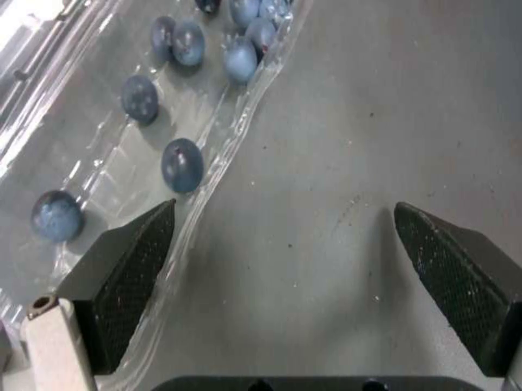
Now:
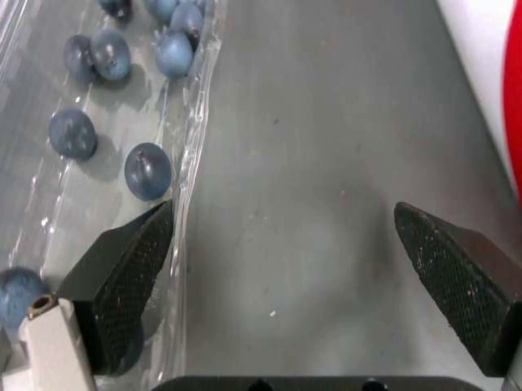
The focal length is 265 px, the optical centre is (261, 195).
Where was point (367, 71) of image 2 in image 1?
[445, 73]
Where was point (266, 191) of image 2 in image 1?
[345, 186]
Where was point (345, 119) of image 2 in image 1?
[424, 120]
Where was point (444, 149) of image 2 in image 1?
out of view
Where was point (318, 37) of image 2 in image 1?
[392, 40]
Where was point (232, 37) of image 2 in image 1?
[305, 37]
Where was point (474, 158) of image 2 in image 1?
out of view
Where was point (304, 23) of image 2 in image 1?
[377, 25]
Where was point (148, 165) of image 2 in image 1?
moved
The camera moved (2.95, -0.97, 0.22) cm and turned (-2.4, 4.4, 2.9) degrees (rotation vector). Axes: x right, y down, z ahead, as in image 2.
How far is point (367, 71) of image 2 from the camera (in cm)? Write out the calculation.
In image 1: (445, 73)
Lens distortion: small, but non-square pixels can throw off triangulation
Estimated depth ~ 15.3 cm
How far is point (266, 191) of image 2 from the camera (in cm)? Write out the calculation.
In image 1: (345, 186)
Lens distortion: small
Without the rotation = (345, 186) rotated by (2.4, -4.4, -2.9) degrees = (322, 172)
Parallax in x = 322 - 266 = 56 px
Pixels from centre = 322 - 261 = 61 px
Depth = (focal length * move right - pixels from centre * move ahead) / parallax = (265 * 2.95 - 61 * 0.22) / 56 = (781.75 - 13.42) / 56 = 768.33 / 56 = 13.7 cm
